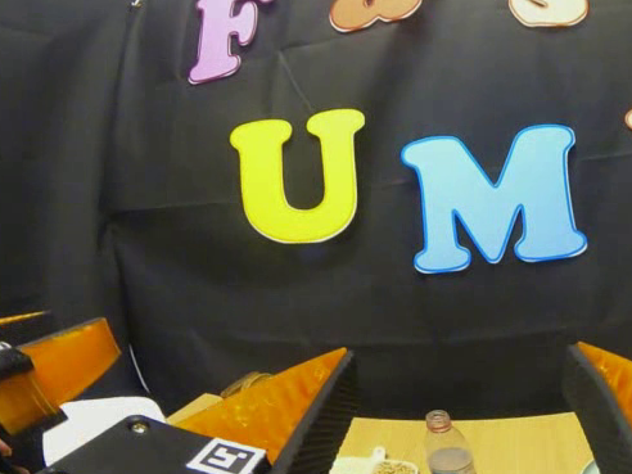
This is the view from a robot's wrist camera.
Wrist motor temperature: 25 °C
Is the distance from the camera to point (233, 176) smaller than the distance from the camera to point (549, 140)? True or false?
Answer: false
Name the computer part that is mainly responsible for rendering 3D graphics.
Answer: The GPU (graphics processing unit)
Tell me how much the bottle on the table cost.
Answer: I can't tell the bottle's price from a photo.
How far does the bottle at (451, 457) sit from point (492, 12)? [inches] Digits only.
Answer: 37.8
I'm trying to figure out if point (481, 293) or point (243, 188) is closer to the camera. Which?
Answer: point (481, 293)
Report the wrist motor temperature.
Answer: 25 °C
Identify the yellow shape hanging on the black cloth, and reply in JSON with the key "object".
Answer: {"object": "letter U"}
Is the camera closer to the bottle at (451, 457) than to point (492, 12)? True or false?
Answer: true
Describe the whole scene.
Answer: Large colorful cutout letters hang on a black cloth backdrop above a light wooden table. A few items sit on the table, and the orange and black fingers of a gripper reach in from the lower edge of the view.
